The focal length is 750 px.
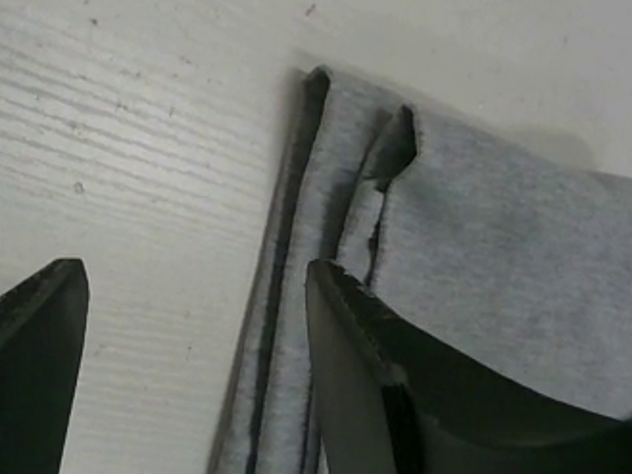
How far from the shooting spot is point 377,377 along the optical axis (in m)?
0.09

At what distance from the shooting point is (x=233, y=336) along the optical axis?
235mm

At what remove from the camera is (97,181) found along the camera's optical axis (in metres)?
0.20

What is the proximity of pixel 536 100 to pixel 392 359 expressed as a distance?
0.858ft

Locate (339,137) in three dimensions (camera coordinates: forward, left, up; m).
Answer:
(0.240, -0.007, 0.032)

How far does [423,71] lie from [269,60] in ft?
0.24

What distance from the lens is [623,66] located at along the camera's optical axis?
0.38 meters

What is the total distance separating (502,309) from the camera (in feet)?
0.94

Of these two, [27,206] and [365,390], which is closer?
[365,390]

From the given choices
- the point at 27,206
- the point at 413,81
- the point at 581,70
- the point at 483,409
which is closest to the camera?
the point at 483,409

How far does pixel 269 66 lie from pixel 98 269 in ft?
0.28

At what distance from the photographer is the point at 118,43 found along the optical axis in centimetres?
20.2

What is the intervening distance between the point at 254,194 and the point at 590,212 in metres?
0.13

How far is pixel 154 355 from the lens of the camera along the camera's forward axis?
217 mm

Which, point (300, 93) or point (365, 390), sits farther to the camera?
point (300, 93)

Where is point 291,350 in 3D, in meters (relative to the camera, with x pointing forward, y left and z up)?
(0.239, 0.008, -0.035)

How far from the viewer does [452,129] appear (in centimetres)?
24.6

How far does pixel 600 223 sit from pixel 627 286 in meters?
0.04

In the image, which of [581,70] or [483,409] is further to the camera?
[581,70]

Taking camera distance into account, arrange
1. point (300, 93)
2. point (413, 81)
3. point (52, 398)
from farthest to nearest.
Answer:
point (413, 81)
point (300, 93)
point (52, 398)

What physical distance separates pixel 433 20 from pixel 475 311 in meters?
0.11

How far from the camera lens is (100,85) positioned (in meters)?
0.20

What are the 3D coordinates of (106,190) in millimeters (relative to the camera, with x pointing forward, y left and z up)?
(203, 58, 13)
